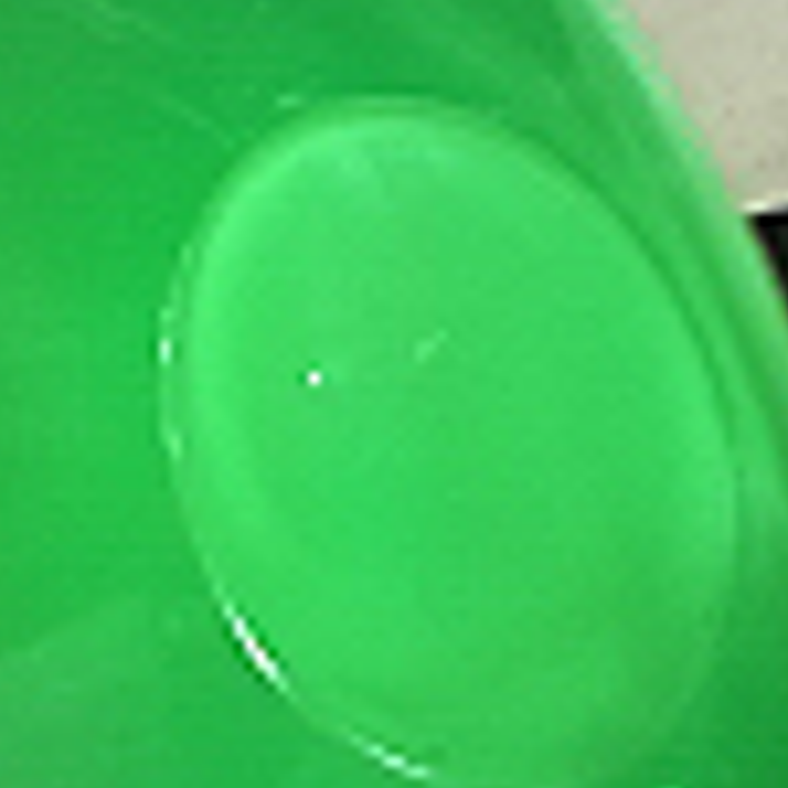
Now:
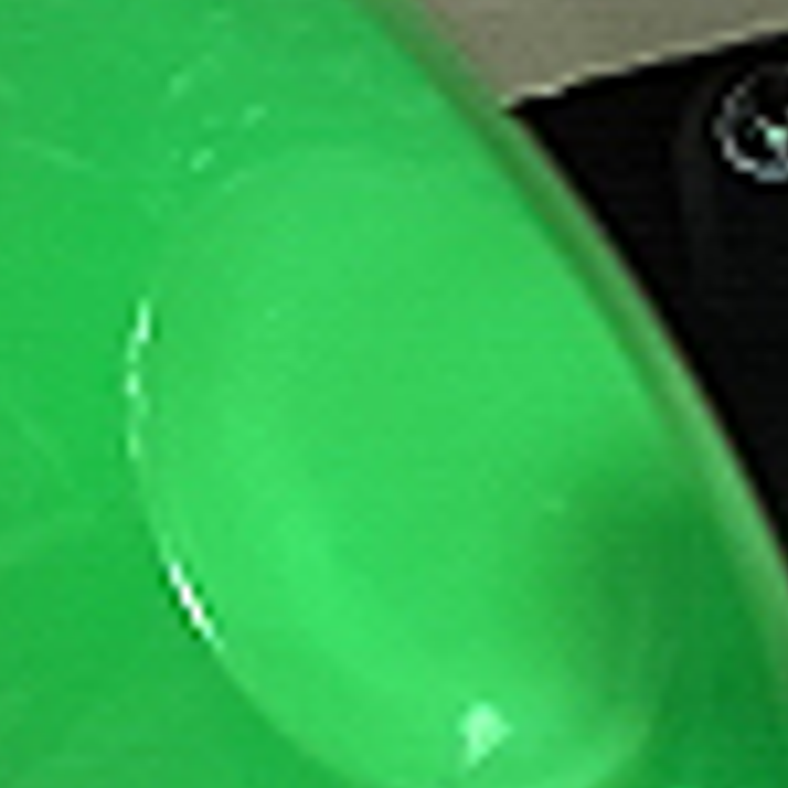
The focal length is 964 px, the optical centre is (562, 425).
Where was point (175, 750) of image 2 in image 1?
out of view
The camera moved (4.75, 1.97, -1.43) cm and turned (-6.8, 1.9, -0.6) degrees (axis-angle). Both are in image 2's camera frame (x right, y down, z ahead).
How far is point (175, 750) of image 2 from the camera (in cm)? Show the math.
In image 1: out of view, so can't triangulate
Estimated depth: about 17.3 cm
